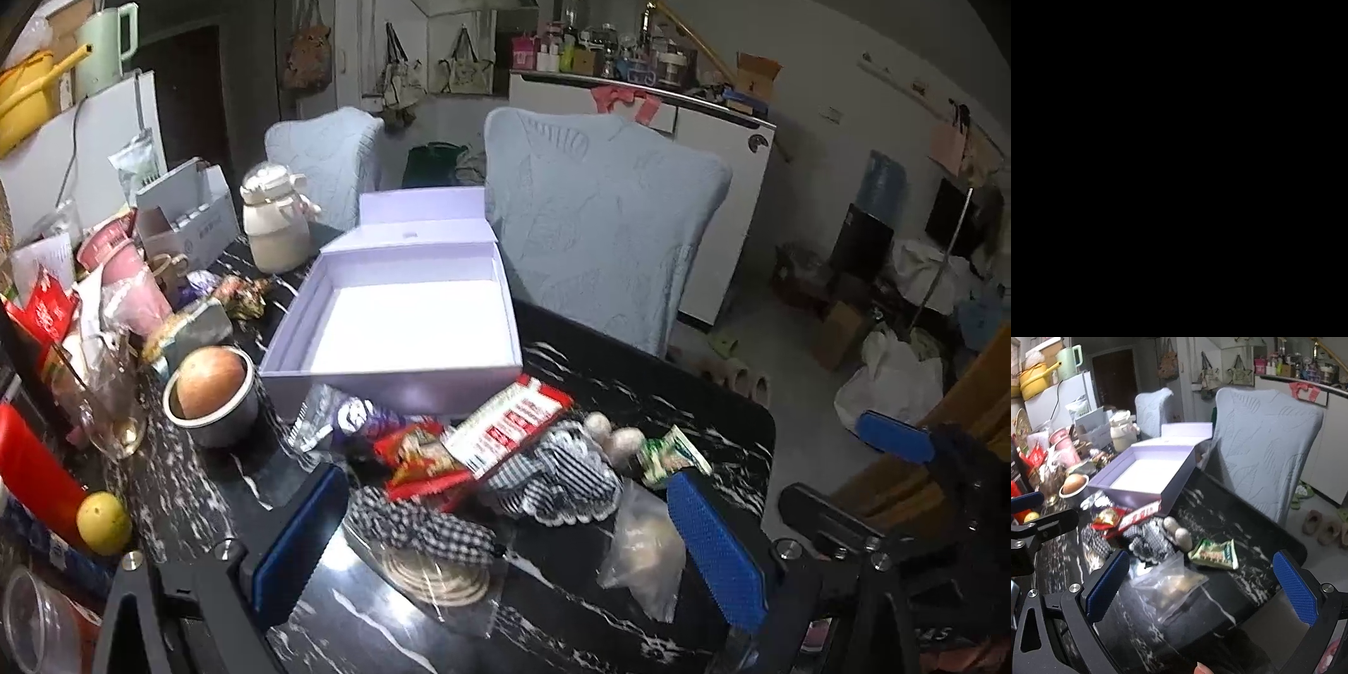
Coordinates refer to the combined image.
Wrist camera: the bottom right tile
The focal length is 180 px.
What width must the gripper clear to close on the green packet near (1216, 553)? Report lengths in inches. ~1.6 inches
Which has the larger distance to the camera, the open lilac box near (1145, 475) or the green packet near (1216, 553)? the open lilac box
